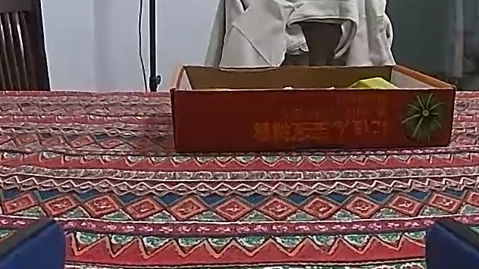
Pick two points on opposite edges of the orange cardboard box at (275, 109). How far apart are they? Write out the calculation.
Actual size: about 32.4 cm
Opposite edges: (172, 109), (452, 109)
Size in the image = 452 - 172 = 280 px
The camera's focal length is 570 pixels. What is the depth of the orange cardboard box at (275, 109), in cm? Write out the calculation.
Distance = focal length * actual size / size in the image = 570 * 32.4 / 280 = 66.0 cm
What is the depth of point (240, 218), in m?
0.436
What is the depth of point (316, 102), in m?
0.622
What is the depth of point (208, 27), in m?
2.284
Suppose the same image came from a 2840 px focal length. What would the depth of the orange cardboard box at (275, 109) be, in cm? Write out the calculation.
Distance = focal length * actual size / size in the image = 2840 * 32.4 / 280 = 328.6 cm
